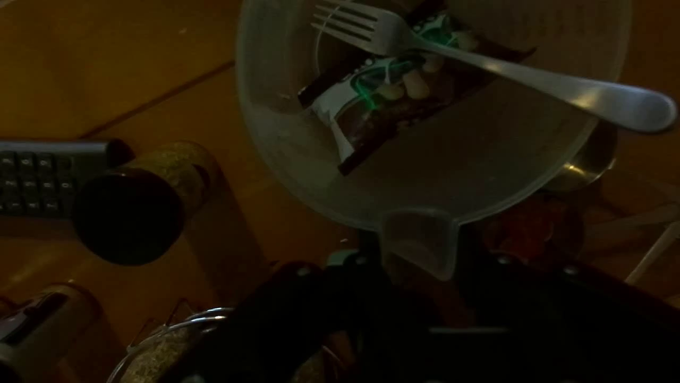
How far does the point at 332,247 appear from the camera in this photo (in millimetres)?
290

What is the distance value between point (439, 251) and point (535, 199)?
0.160 m

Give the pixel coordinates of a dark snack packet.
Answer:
(393, 96)

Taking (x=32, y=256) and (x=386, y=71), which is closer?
(x=386, y=71)

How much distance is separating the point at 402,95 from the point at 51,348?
262mm

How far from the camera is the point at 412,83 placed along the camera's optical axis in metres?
0.191

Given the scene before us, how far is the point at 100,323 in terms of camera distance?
0.973ft

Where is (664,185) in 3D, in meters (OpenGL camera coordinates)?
(0.237, 0.006, -0.287)

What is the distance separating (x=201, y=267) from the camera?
28.9cm

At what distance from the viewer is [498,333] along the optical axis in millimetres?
97

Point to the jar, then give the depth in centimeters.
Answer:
[145, 202], 17.8 centimeters

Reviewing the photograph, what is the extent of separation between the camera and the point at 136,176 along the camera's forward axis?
17.9 centimetres

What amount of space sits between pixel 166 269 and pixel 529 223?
0.268 m

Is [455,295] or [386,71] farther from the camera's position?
[455,295]

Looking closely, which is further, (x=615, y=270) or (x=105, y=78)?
(x=615, y=270)

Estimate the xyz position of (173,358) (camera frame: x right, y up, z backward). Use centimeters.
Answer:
(-11.1, -10.9, -25.8)

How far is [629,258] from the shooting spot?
0.302 m

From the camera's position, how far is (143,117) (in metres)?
0.253

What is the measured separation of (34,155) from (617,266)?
1.349ft

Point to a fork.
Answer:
(530,74)
